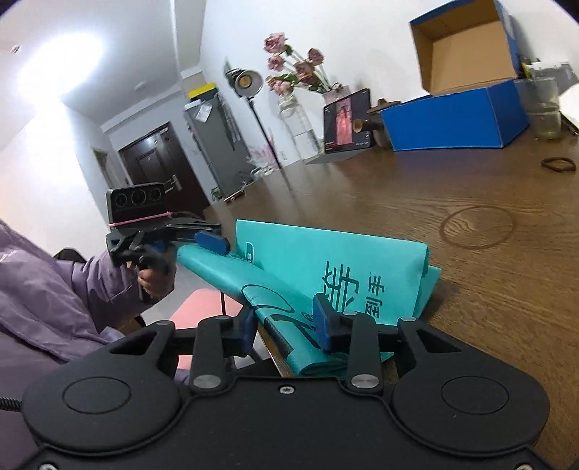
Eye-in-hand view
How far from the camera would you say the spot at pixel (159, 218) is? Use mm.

The spot at pixel (159, 218) lies at roughly 349 mm from the camera.

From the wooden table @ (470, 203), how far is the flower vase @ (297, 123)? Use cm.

The real-world distance between the wooden table @ (470, 203) and the flower vase @ (297, 123) is approximately 94.8 cm.

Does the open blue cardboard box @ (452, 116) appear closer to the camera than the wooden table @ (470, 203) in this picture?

nope

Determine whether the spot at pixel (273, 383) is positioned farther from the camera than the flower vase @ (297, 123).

nope

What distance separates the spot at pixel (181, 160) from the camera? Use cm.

The camera sees the spot at pixel (181, 160) at a depth of 428.5 cm.

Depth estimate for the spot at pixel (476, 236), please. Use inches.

Looking through the camera, the spot at pixel (476, 236) is about 7.7 in away.

